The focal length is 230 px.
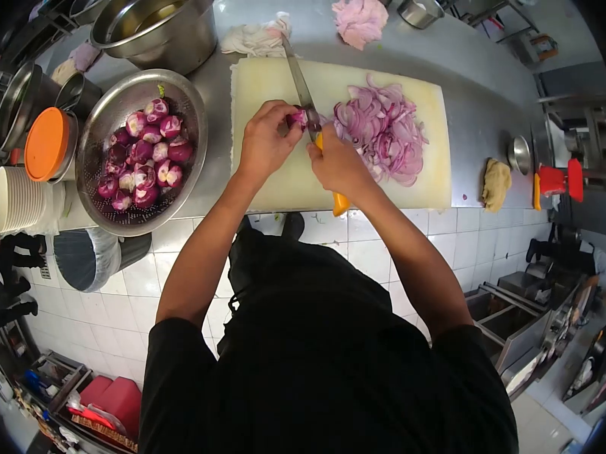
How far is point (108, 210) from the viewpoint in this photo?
32.3 centimetres

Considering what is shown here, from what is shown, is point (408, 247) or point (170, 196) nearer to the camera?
point (408, 247)

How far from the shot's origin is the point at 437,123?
0.41 metres

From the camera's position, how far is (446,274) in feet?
0.90

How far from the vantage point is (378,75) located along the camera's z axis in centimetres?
39.6

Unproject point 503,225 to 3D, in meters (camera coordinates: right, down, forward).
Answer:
(1.799, -0.028, 1.506)

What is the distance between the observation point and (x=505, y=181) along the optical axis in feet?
1.52

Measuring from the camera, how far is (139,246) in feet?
3.49

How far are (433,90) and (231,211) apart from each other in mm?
500

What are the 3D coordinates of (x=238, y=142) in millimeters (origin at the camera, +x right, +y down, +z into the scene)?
(-113, -149, 380)

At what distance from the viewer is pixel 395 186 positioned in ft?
1.42

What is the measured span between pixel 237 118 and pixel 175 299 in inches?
12.38

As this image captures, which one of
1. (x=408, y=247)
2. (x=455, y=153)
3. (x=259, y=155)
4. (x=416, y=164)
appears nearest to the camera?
(x=408, y=247)

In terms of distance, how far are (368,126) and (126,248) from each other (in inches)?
46.16

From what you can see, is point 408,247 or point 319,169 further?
point 319,169

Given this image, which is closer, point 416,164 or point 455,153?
point 416,164

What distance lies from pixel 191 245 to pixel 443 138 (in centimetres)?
53.1

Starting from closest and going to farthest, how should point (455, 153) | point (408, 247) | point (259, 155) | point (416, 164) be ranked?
point (408, 247)
point (259, 155)
point (416, 164)
point (455, 153)

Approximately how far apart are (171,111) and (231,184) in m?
0.23

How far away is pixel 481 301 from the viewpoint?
1.54 metres

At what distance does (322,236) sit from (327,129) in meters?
1.04

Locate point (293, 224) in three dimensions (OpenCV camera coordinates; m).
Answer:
(-0.053, -0.015, 1.314)

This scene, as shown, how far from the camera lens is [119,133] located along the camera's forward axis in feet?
1.07
